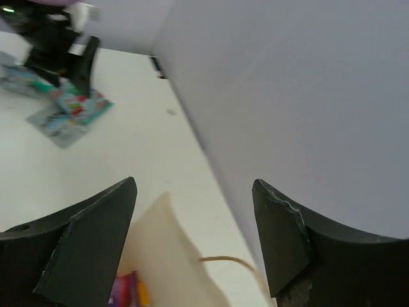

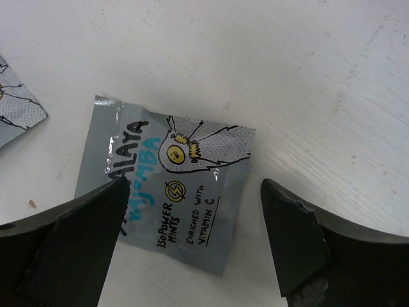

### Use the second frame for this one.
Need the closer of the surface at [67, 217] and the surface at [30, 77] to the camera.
surface at [67, 217]

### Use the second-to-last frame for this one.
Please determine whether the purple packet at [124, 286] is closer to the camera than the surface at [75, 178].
yes

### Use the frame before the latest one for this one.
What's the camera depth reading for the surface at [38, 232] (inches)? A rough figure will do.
3

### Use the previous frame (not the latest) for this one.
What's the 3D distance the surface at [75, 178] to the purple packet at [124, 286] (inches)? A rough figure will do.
10

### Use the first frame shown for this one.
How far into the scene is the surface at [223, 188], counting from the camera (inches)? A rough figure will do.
32

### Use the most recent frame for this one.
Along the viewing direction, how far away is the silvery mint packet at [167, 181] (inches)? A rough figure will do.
6

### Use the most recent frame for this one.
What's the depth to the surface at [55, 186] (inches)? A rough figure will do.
7

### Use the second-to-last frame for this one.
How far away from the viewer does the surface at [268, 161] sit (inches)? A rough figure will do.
26

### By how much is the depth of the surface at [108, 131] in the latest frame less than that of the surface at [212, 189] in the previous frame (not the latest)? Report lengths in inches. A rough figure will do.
24

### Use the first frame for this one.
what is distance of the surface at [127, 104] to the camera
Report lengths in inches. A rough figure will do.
30

